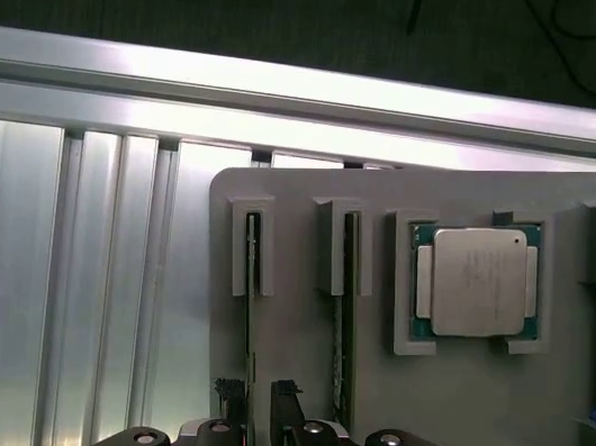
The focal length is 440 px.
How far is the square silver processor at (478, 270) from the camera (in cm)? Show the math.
Real size ≈ 4.3 cm
Endpoints: (477, 336), (480, 229)
Size in the image = √((480 - 477)² + (336 - 229)²) = 107 px
Depth = focal length · real size / size in the image = 440 · 4.3 / 107 = 17.7 cm
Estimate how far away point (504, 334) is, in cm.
17.5
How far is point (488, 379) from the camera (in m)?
0.190
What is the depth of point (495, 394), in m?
0.190
